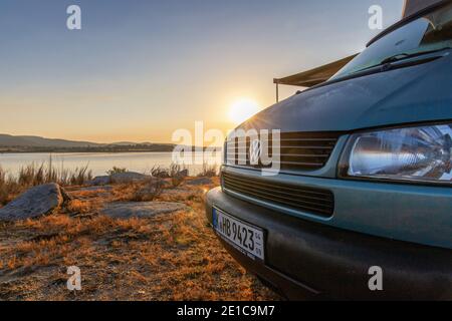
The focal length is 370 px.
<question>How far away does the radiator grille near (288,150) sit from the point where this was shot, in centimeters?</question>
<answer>160.5 cm</answer>
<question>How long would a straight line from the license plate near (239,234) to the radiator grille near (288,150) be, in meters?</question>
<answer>0.464 m</answer>
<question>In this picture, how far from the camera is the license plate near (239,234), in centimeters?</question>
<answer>173.6 cm</answer>
